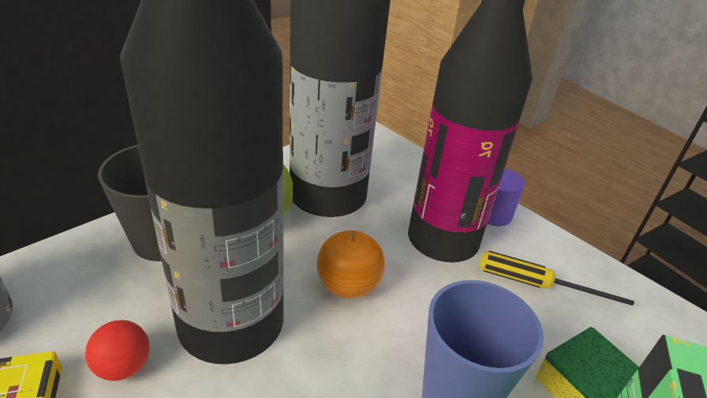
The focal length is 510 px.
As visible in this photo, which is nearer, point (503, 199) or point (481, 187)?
point (481, 187)

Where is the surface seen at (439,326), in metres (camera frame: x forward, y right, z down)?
(0.364, 0.062, 0.091)

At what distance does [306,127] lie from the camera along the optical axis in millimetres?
488

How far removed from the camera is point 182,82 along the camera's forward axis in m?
0.254

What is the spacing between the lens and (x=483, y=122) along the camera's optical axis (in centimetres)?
41.0

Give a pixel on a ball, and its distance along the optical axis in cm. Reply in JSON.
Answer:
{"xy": [117, 350], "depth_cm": 35.5}

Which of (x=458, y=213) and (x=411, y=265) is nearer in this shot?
(x=458, y=213)

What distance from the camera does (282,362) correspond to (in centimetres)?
40.1

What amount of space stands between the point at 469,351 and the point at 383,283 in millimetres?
114

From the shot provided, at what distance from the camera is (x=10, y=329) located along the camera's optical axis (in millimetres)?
405

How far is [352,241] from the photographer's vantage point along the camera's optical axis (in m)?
0.436

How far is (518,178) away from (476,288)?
0.230 meters

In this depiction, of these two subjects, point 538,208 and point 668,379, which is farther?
point 538,208

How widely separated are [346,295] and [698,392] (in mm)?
267

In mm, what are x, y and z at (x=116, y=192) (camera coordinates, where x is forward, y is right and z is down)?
(417, -194, -5)

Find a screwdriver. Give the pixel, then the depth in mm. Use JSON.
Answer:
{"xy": [533, 274], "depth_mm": 478}

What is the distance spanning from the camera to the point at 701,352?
0.782ft

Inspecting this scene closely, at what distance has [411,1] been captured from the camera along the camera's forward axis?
1.571m

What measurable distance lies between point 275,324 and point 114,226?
0.710 feet

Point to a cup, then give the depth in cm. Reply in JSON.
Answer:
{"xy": [480, 339], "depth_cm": 37.7}
